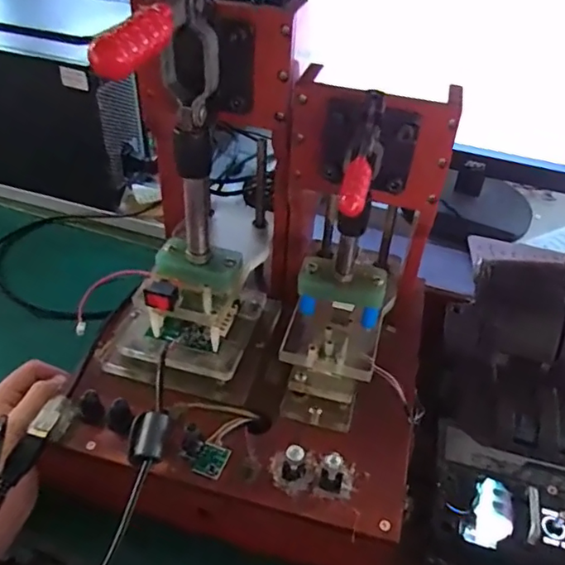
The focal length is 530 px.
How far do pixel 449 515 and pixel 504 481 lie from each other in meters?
0.050

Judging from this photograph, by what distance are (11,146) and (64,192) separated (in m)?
0.134

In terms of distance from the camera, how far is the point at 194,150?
0.339 m

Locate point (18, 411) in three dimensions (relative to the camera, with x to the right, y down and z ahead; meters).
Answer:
(-0.185, 0.090, 0.389)

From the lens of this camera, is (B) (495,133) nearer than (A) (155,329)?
No

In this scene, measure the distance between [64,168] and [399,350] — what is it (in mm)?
755

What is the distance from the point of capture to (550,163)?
61.0 centimetres

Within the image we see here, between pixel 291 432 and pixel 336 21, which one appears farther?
pixel 336 21

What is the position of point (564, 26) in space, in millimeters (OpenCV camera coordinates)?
(295, -268, 530)

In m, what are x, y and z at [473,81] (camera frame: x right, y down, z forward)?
(0.218, -0.229, 0.585)

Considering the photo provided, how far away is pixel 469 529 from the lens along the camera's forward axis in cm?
34.5

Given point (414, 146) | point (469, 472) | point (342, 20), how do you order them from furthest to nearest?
point (342, 20) → point (469, 472) → point (414, 146)

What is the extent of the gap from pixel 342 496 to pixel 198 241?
0.197 metres

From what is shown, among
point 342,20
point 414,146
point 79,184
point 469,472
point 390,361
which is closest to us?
point 414,146

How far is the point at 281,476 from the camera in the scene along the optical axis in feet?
1.166

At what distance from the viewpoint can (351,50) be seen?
0.591 m

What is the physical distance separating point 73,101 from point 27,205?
25.8 centimetres

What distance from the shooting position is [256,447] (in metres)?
0.372

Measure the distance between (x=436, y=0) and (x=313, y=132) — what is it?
1.040ft

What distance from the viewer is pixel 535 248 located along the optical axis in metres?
0.622

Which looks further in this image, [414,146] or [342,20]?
[342,20]

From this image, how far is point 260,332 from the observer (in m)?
0.433

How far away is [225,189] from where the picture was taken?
65.9 centimetres
